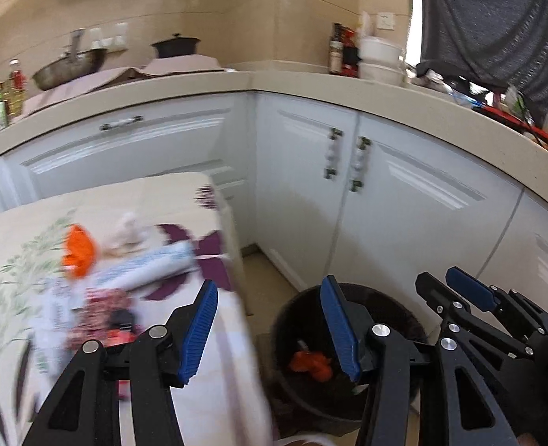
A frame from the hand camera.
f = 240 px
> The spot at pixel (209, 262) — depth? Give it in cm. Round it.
23 cm or so.
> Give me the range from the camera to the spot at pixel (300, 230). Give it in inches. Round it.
That's 29 in.
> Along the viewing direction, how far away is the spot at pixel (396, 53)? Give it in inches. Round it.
Roughly 25 in from the viewpoint.
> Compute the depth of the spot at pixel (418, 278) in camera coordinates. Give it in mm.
Its depth is about 156 mm.
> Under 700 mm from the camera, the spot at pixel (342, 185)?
yes
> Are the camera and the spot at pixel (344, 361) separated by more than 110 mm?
no
